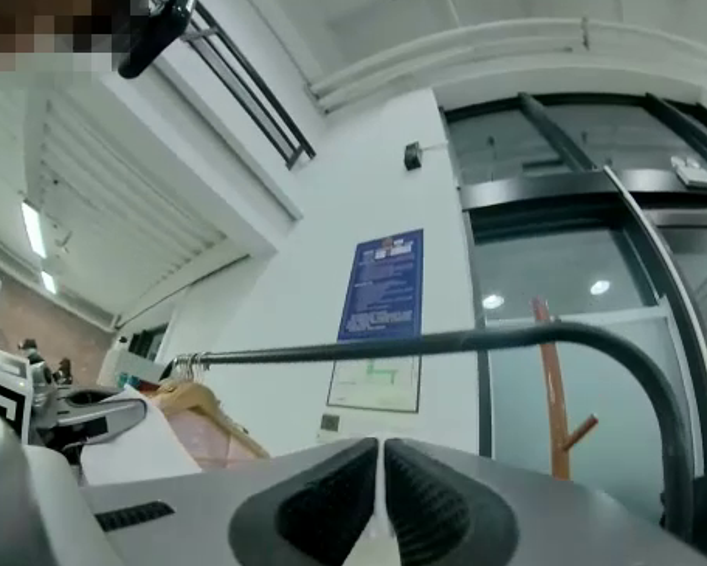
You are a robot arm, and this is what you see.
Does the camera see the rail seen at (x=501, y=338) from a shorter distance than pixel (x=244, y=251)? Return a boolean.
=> True
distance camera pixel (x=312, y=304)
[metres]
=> 0.98 metres
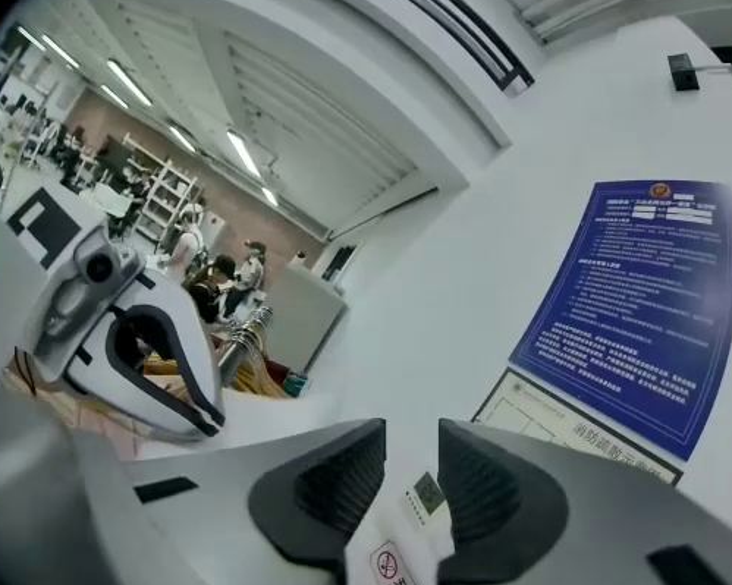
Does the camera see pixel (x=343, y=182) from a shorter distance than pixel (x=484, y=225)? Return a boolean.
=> False
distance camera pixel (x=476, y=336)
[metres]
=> 0.42 metres
